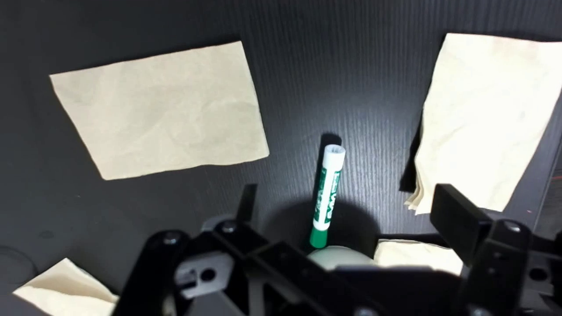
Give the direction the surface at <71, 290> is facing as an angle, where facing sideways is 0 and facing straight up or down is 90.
85°
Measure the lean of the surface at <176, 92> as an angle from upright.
89°
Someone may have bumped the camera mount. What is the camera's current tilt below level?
59°
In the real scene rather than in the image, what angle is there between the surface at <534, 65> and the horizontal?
1°
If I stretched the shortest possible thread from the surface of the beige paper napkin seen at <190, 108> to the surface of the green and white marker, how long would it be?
4.9 cm
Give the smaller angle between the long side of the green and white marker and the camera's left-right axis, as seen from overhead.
85°
